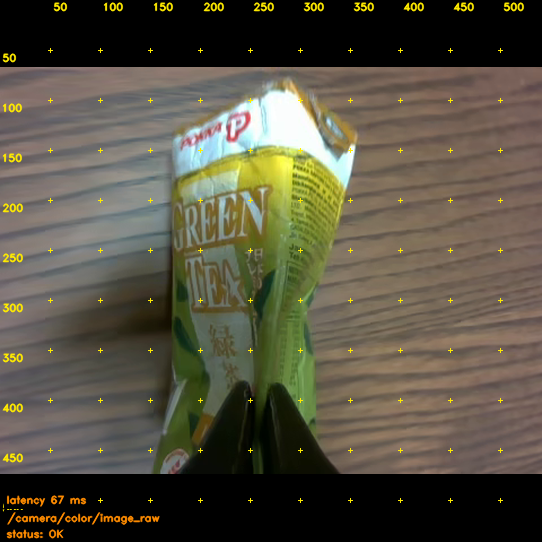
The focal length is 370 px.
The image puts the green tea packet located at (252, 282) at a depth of 9.4 centimetres.
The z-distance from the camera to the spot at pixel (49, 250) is 12.9 centimetres.
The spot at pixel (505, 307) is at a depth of 17.8 centimetres.
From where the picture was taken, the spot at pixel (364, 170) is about 16.1 centimetres away.
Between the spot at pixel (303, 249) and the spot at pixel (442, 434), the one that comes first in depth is the spot at pixel (303, 249).
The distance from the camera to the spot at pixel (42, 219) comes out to 12.9 centimetres.
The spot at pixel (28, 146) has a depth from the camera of 12.8 centimetres.
